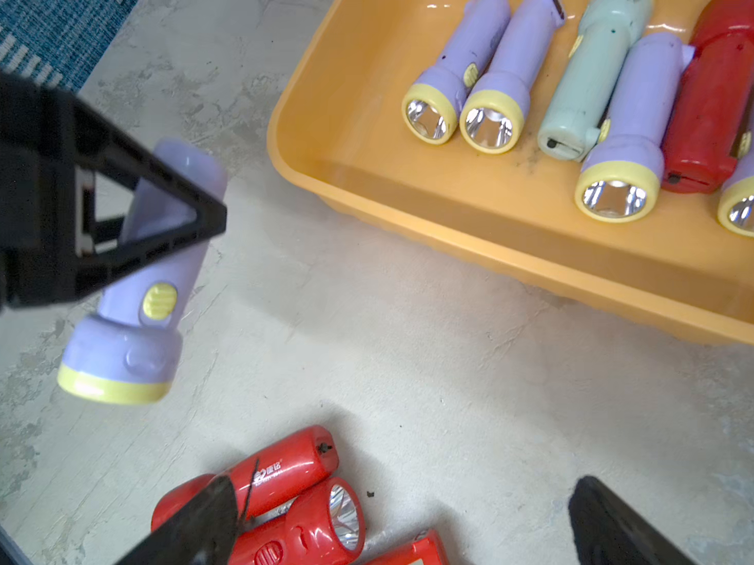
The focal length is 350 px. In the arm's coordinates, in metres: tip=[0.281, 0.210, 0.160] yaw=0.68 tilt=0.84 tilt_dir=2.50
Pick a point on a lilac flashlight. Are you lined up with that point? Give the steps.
Lilac flashlight: pixel (148, 288)
Going straight down, the gripper lands at: (464, 465)
Offset right in the picture: about -0.121 m
Offset up in the picture: about 0.072 m
Picture right, in the arm's axes = (cos(yaw), sin(yaw)) = (cos(0.68), sin(0.68)) = (0.778, 0.629)
Picture up, in the arm's axes = (-sin(yaw), cos(yaw)) = (-0.629, 0.778)
Move = offset right * picture right + offset up * picture up = -0.121 * (0.778, 0.629) + 0.072 * (-0.629, 0.778) = (-0.139, -0.020) m
Goal = tip + move = (0.281, 0.210) + (-0.139, -0.020) = (0.142, 0.190) m
Distance to move = sqrt((-0.139)^2 + (-0.020)^2) = 0.140 m
Lined up (within 0.02 m)? 0.140 >= 0.02, so no
